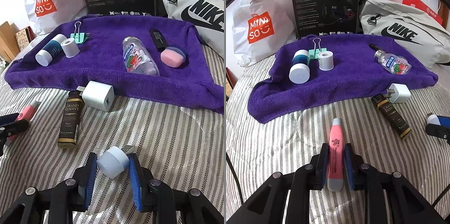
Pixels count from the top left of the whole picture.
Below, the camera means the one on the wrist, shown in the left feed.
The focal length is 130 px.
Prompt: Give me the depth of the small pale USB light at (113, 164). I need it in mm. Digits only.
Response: 103

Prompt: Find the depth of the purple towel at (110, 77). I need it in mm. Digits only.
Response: 143

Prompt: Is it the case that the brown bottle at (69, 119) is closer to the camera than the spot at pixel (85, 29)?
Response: yes

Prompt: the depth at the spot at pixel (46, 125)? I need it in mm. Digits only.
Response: 169

